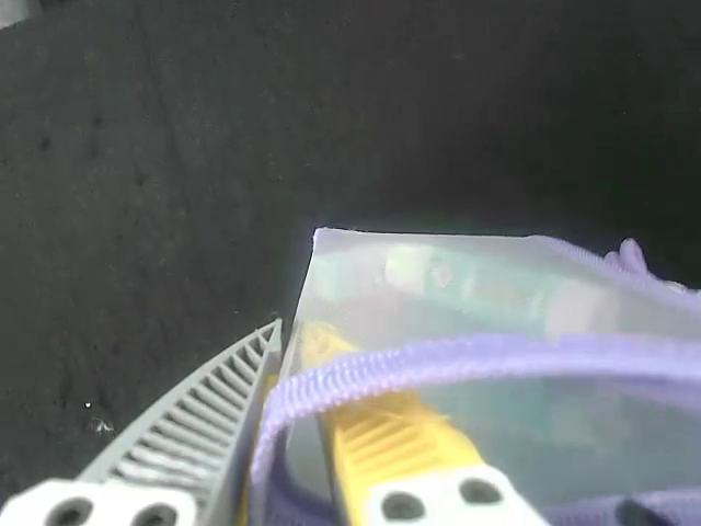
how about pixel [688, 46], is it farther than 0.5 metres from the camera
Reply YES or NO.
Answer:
NO.
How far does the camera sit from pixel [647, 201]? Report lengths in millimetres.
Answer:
I'd say 268 millimetres.
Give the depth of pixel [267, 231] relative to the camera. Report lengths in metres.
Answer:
0.301 metres, roughly.
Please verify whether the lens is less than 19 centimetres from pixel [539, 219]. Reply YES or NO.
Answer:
NO.
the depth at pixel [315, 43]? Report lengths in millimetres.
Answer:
It's 305 millimetres away.
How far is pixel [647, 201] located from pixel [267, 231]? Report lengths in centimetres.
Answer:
It comes to 21.2 centimetres.
